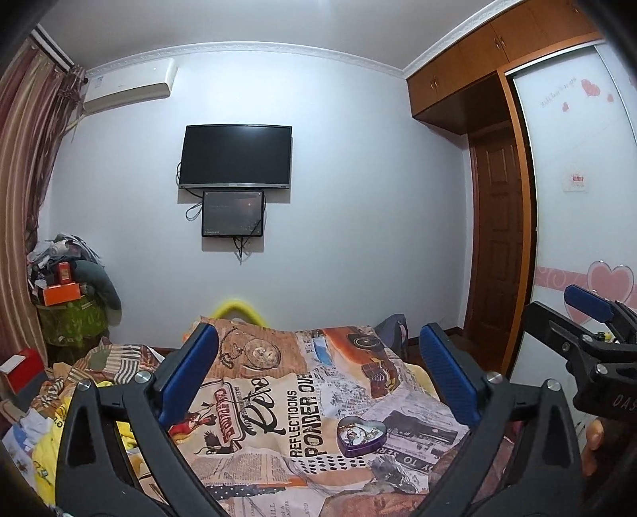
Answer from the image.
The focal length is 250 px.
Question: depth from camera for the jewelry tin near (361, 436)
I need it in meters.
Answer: 0.38 meters

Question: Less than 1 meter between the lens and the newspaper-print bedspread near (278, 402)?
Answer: yes

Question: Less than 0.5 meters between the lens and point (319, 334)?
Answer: no

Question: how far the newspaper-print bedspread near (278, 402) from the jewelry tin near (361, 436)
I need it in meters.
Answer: 0.22 meters

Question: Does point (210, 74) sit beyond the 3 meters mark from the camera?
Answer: no

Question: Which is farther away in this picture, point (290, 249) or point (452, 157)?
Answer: point (452, 157)

